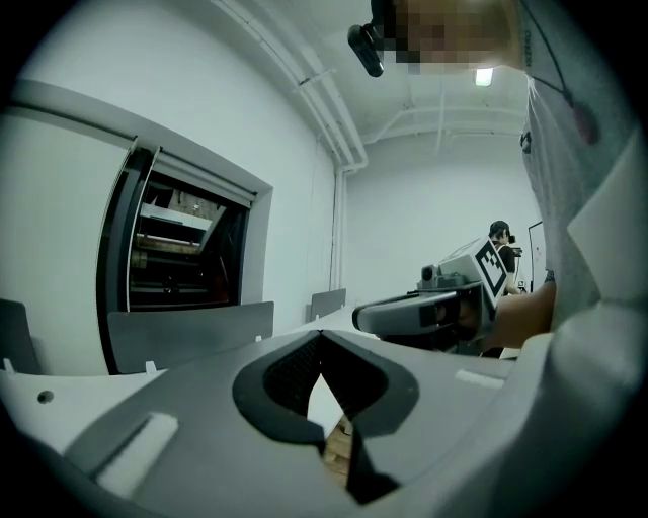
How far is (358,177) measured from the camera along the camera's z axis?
2172 mm

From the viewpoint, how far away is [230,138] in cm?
66.5

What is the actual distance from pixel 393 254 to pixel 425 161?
148.7 cm

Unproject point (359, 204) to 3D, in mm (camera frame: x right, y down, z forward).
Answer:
(555, -766, 2120)

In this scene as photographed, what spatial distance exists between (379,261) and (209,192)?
75.23 inches

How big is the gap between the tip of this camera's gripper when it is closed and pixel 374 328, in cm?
5.2

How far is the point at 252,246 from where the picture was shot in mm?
1016

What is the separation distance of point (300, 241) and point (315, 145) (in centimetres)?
120.2

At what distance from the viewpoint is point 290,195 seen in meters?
1.166

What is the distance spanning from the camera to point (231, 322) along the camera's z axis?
649 mm

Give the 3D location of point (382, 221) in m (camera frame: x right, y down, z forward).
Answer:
(0.818, -0.494, 1.959)

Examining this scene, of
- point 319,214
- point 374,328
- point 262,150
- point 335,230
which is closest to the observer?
point 374,328

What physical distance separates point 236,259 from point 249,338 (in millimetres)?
578

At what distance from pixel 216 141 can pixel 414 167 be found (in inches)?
92.94

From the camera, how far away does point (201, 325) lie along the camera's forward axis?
0.526 meters

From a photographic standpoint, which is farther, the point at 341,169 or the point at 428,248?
the point at 341,169

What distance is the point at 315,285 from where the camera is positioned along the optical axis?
1.546m

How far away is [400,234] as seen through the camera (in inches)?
72.39

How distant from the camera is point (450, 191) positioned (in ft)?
5.199

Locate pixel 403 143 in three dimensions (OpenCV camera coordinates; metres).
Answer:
(1.294, -1.815, 1.917)

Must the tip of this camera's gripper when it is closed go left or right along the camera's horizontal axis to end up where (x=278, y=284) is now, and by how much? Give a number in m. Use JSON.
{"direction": "left", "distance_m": 0.313}

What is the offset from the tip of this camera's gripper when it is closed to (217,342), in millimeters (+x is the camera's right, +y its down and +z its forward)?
(-496, 345, 467)

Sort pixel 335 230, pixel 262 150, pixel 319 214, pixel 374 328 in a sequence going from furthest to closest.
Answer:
1. pixel 335 230
2. pixel 319 214
3. pixel 262 150
4. pixel 374 328

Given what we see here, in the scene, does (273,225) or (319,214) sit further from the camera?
(319,214)

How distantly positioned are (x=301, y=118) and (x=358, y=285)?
212.6 cm

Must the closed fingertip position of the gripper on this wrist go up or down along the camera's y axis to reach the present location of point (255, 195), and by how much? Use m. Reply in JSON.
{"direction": "up", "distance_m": 0.522}

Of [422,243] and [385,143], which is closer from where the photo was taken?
[422,243]
